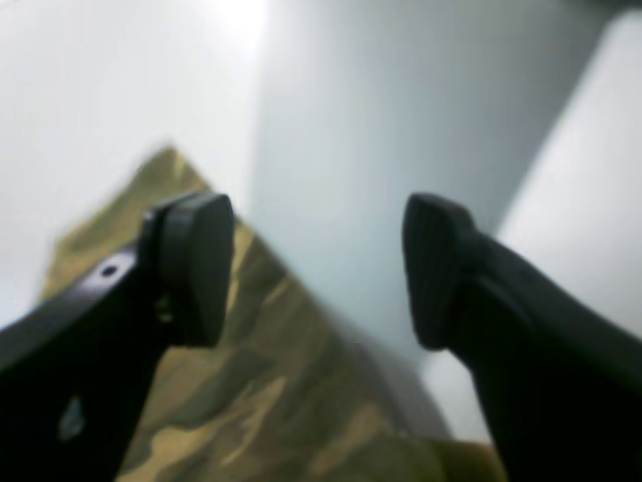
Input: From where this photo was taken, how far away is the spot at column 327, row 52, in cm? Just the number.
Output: 21.9
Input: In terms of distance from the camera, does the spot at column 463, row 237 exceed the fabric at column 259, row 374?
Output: no
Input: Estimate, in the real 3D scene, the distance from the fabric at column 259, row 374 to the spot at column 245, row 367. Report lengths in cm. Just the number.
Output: 0.8
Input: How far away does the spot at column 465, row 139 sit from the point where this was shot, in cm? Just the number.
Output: 17.5
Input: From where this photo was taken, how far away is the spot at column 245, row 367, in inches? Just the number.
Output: 6.7
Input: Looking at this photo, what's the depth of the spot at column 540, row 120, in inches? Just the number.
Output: 6.6
